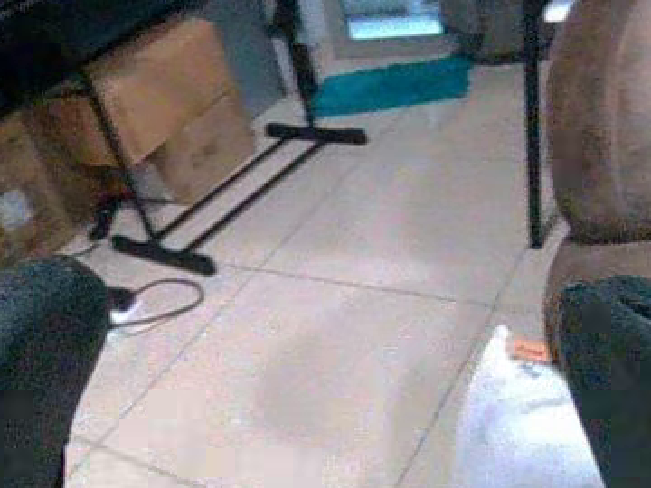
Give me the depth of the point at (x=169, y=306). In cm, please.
164.0 centimetres
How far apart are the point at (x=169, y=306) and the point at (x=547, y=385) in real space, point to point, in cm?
104.8 centimetres
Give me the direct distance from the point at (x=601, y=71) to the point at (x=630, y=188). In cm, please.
13.2 centimetres
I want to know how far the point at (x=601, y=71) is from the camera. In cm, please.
81.3 centimetres
